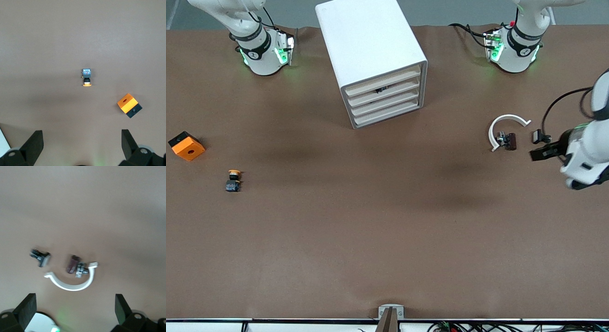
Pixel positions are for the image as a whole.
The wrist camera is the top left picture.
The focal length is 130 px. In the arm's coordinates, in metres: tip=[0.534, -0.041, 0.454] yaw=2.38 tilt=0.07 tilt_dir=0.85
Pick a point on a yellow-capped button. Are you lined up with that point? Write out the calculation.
Yellow-capped button: at (87, 77)
Spot straight below the gripper: (87, 79)
Gap right in the image ≈ -0.001 m
Gap up in the image ≈ 0.005 m
Image right, in the arm's axes = (cos(yaw), sin(yaw)) = (cos(2.38), sin(2.38)) = (-0.724, 0.690)
Image up, in the arm's axes = (-sin(yaw), cos(yaw)) = (-0.690, -0.724)
Move = gap right × image right + gap up × image up = -0.001 × (-0.724, 0.690) + 0.005 × (-0.690, -0.724) = (-0.003, -0.004) m
Target = tip + move = (0.534, -0.041) + (-0.003, -0.004) = (0.531, -0.045) m
Distance to move = √((-0.003)² + (-0.004)²) = 0.005 m
Lined up (within 0.02 m)? 0.005 < 0.02, so yes
